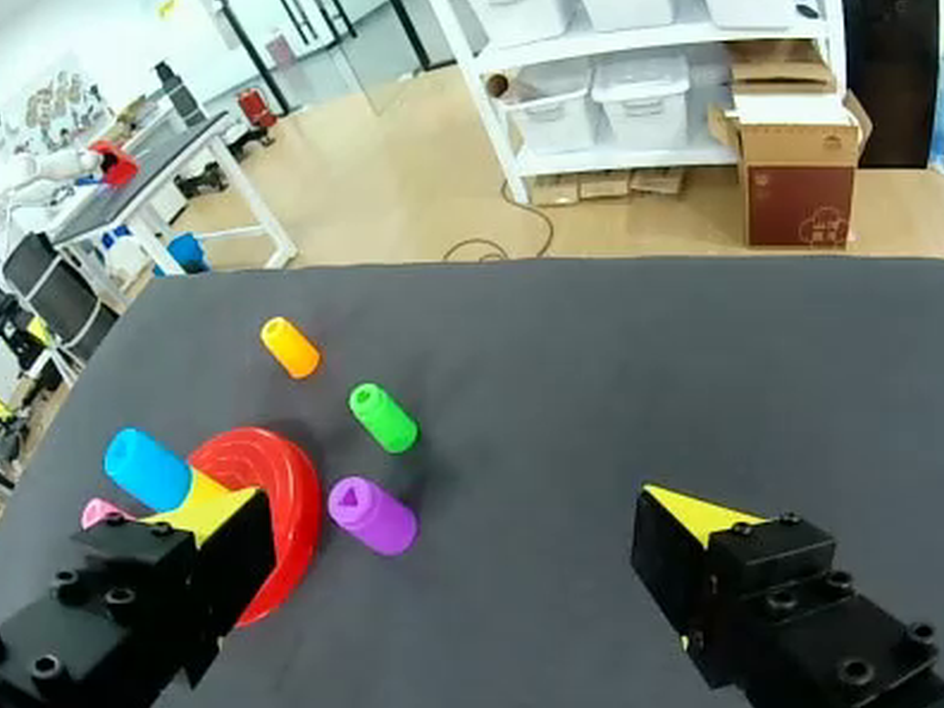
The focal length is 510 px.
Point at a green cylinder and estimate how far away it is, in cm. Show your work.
Position in the image: (380, 413)
Edges: (354, 389), (411, 447)
Span in pixels = sqrt((411 - 354)**2 + (447 - 389)**2) = 81 px
Real span ~ 5.8 cm
Distance from the camera = focal length * real span / span in pixels = 510 * 5.8 / 81 = 36.5 cm
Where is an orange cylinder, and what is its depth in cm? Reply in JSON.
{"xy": [284, 342], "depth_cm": 42.9}
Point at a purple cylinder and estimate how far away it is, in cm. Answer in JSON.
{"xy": [363, 508], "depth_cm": 27.0}
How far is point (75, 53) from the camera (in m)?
3.150
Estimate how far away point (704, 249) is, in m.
1.378
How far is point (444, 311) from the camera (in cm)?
43.5
